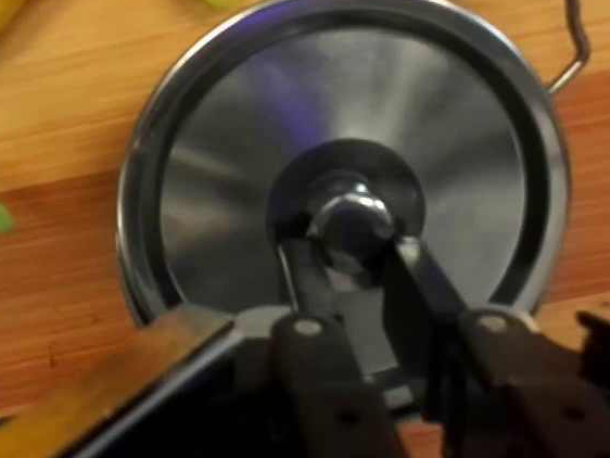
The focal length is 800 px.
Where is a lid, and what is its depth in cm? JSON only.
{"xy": [356, 85], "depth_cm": 17.0}
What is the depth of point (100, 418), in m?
0.100
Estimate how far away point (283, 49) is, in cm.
16.8
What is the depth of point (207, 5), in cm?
19.3
